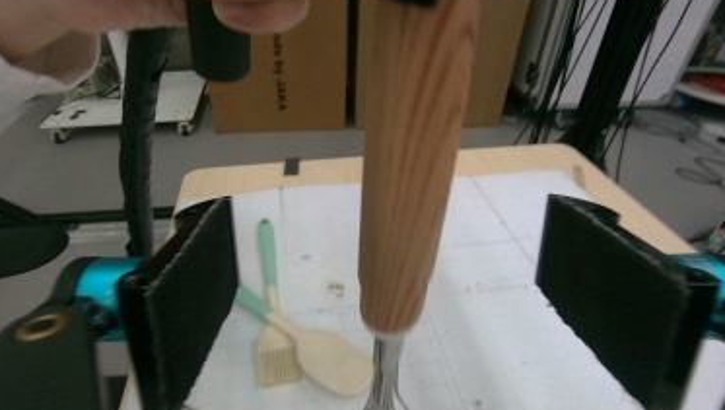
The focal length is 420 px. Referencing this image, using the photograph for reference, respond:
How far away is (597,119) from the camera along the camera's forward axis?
1313 mm

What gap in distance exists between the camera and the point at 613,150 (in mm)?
1995

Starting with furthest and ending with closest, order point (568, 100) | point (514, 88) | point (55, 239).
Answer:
point (514, 88) → point (568, 100) → point (55, 239)

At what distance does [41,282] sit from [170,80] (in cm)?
141.0

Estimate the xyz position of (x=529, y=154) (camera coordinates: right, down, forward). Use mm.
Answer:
(256, -78, 658)

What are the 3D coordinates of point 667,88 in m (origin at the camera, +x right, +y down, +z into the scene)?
(1.464, -0.561, 2.078)

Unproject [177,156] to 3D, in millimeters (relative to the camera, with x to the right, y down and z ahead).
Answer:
(-788, -208, 1766)

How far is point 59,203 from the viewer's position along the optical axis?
1492mm

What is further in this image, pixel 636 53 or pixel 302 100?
pixel 302 100

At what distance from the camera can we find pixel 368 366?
0.32m

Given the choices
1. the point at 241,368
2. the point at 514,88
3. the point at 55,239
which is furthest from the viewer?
the point at 514,88

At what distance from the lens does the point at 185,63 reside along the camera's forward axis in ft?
8.21

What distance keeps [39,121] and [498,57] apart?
2.23 meters

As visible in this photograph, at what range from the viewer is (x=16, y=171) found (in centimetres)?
163.6

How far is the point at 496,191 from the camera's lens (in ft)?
1.78

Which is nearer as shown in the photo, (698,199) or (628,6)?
(628,6)

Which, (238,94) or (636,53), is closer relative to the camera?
(636,53)

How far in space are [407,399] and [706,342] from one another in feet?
0.87

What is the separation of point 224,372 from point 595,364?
0.30 meters

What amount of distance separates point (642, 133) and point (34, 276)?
259.2cm

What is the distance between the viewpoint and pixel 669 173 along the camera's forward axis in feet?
5.99

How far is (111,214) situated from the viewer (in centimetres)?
142.9

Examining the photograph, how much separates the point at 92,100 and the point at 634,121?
106.98 inches
